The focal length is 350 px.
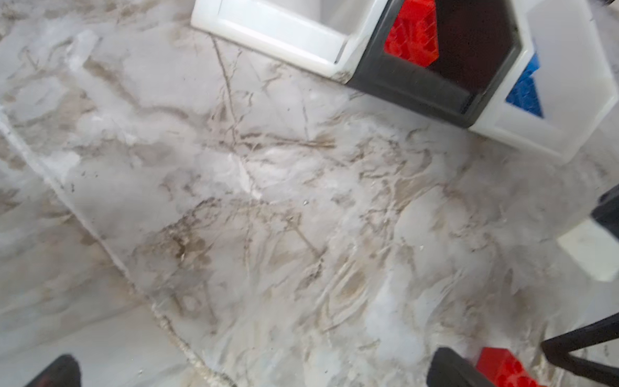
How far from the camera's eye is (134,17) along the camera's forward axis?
220mm

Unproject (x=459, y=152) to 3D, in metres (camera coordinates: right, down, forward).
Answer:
(0.135, -0.036, 0.351)

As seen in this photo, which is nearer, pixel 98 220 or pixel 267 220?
pixel 98 220

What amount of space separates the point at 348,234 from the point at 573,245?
12.0cm

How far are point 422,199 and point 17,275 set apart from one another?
11.10 inches

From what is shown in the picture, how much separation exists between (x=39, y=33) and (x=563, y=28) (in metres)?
0.46

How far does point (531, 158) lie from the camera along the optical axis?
406 mm

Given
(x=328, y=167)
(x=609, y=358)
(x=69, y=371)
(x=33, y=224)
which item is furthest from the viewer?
(x=609, y=358)

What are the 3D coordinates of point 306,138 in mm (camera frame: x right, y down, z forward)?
(-4, -38, 266)

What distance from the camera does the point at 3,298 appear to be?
0.15m

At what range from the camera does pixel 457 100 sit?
0.997 feet

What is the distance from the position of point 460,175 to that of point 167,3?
0.925 ft

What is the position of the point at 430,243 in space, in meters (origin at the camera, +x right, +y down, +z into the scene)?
(0.092, 0.036, 0.300)

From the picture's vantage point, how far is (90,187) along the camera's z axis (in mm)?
181

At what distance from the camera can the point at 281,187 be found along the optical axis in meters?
0.24

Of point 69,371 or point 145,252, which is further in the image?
point 145,252

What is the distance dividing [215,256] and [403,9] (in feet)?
0.80

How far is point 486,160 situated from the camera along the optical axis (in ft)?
1.21

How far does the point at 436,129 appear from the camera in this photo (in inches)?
13.51

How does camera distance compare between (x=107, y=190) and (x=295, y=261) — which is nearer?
(x=107, y=190)

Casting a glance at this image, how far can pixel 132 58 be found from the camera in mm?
212

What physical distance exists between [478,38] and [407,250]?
6.97 inches

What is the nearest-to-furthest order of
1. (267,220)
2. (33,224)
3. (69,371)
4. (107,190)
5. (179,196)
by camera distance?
1. (69,371)
2. (33,224)
3. (107,190)
4. (179,196)
5. (267,220)
